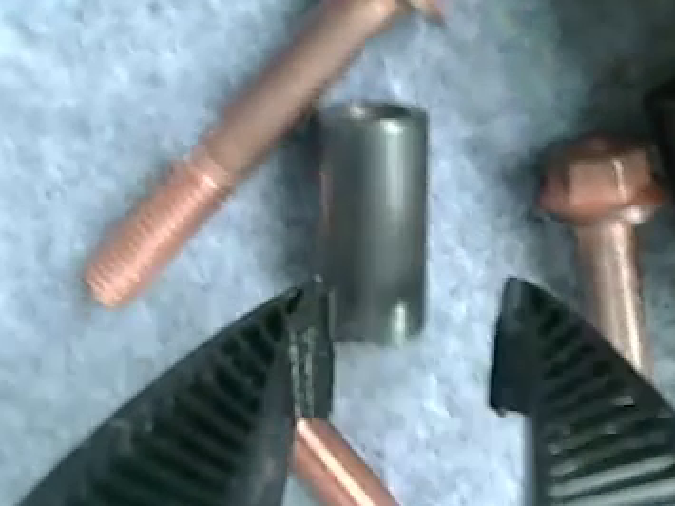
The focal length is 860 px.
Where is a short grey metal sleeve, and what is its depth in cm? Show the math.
Position in the image: (371, 221)
Edges: (371, 101), (371, 343)
Size in the image = 343 − 101 = 242 px
True size ≈ 3.6 cm
Depth = focal length × true size / size in the image = 860 × 3.6 / 242 = 12.8 cm
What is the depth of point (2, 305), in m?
0.14
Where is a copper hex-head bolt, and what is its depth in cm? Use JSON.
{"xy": [276, 97], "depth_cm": 12.6}
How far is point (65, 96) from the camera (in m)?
0.13
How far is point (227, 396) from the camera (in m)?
0.10
